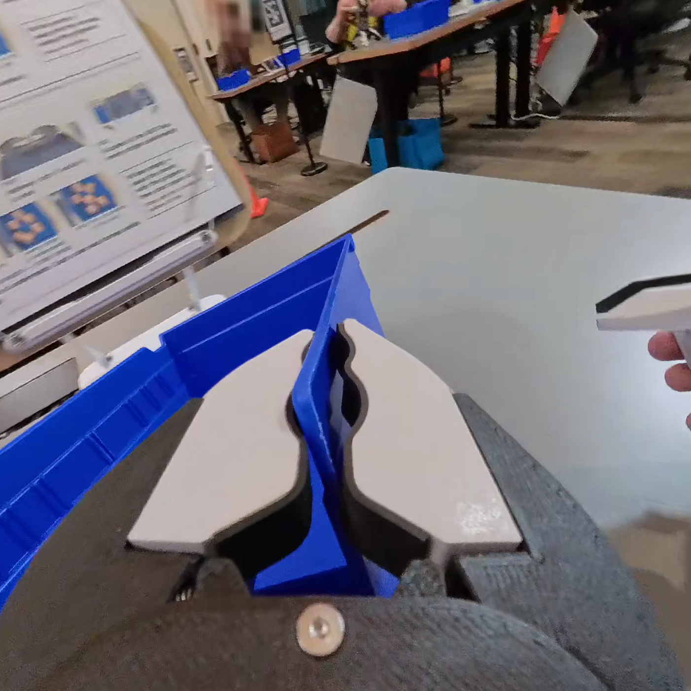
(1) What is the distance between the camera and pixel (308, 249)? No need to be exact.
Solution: ~65 centimetres.
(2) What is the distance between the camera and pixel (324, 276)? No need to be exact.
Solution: ~34 centimetres.
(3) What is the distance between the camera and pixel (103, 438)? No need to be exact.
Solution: ~26 centimetres.
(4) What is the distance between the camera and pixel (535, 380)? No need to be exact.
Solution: ~34 centimetres.
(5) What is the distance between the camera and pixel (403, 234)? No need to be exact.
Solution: ~60 centimetres.
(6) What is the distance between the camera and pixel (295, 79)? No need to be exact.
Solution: ~435 centimetres.
